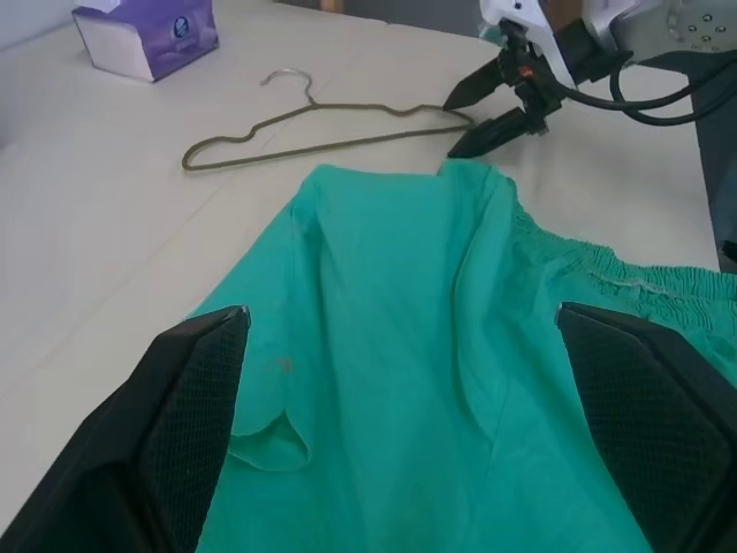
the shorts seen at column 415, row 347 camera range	0.22 m.
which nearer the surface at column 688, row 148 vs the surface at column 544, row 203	The surface at column 544, row 203.
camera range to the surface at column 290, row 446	0.21 m.
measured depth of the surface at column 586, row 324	0.09 m.
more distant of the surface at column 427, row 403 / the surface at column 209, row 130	The surface at column 209, row 130.
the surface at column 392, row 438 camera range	0.19 m.
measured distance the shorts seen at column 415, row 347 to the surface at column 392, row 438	0.05 m.
